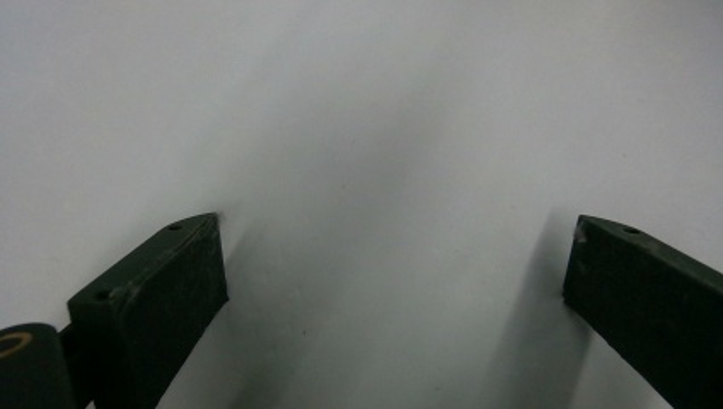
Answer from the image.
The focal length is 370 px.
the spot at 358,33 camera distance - 4.7 in.
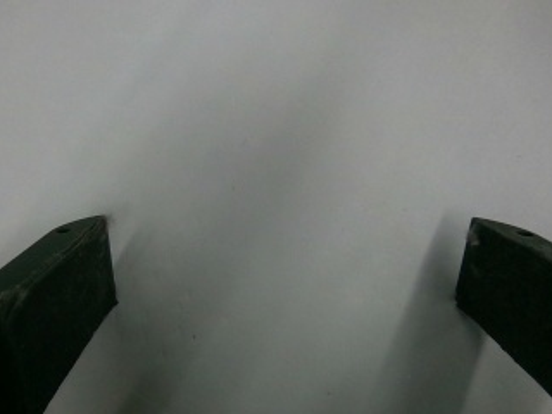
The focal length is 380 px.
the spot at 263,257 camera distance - 4.0 in.
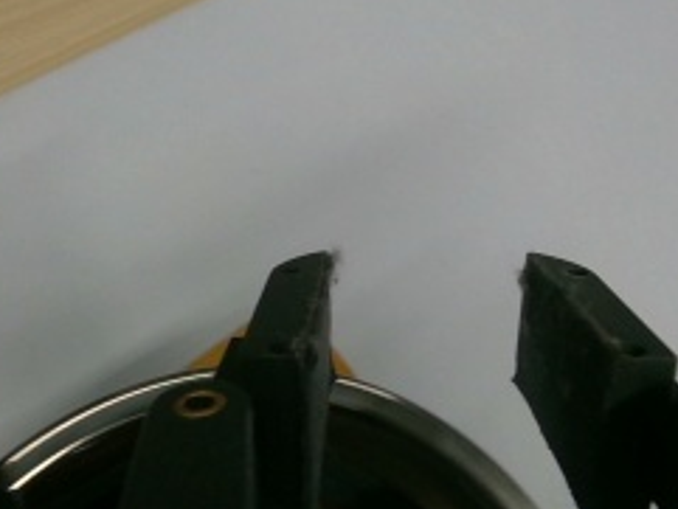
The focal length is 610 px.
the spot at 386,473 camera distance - 5.1 in.
